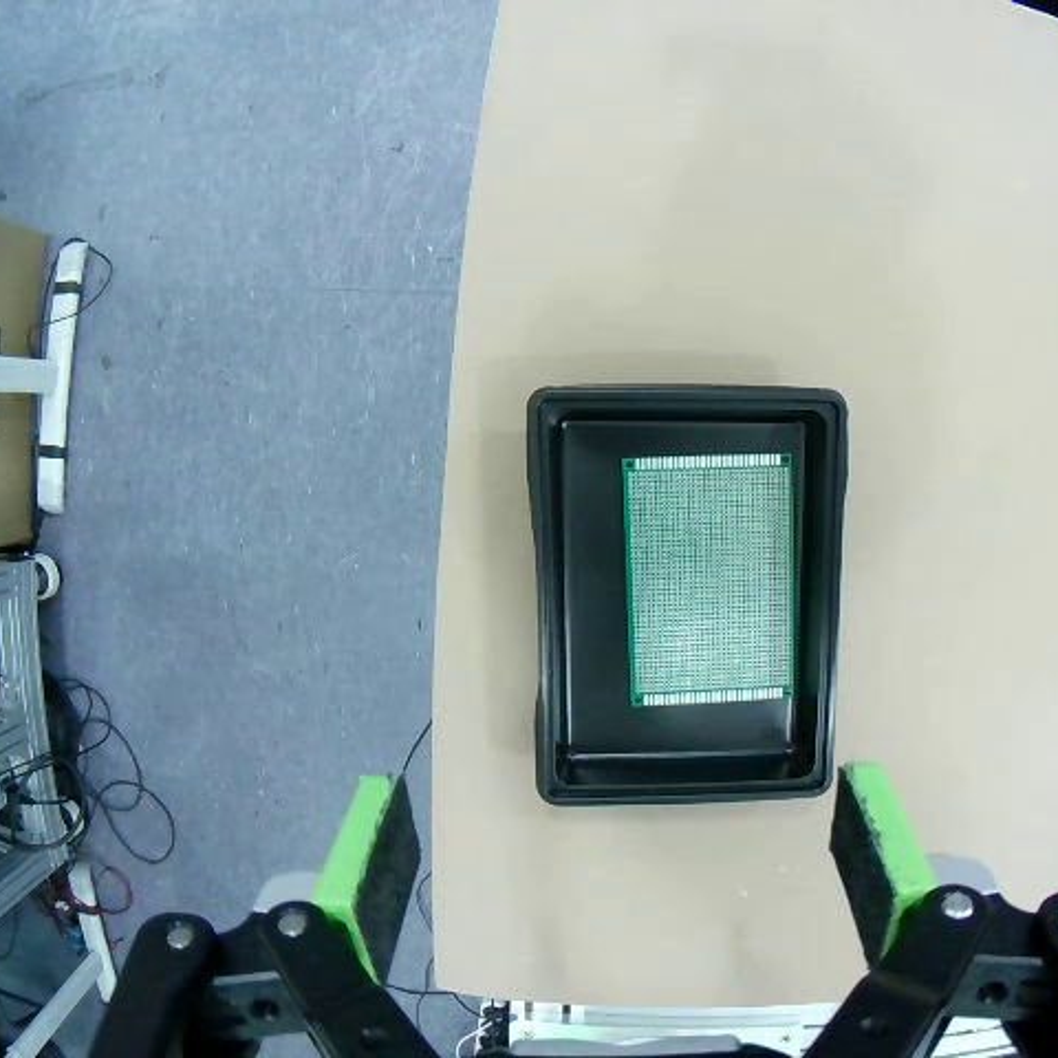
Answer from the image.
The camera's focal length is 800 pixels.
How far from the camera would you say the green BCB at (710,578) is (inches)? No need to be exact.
I'd estimate 15 inches.
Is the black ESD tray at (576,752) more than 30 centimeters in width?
No.
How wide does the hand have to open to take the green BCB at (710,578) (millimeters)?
The green BCB at (710,578): about 80 millimeters.
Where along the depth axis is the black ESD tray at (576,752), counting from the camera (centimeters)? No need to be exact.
38 centimeters from the camera.
